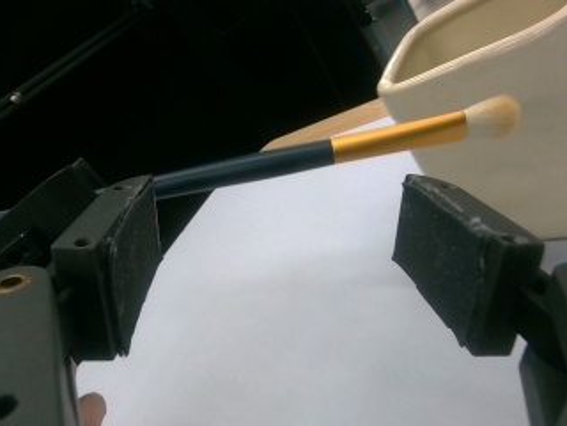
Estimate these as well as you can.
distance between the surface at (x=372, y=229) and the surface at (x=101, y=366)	30.7 cm
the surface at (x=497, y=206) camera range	19.6 cm
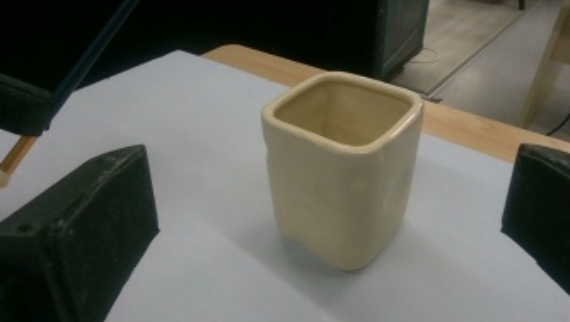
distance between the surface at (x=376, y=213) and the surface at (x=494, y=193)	14.8 cm
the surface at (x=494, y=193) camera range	30.6 cm
